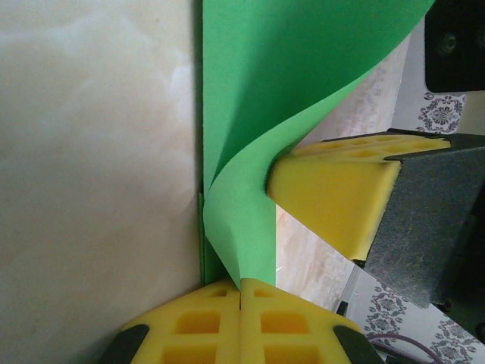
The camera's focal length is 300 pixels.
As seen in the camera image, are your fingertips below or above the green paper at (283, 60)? below
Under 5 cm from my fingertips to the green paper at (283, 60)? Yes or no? no
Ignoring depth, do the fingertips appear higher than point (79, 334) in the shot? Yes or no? yes
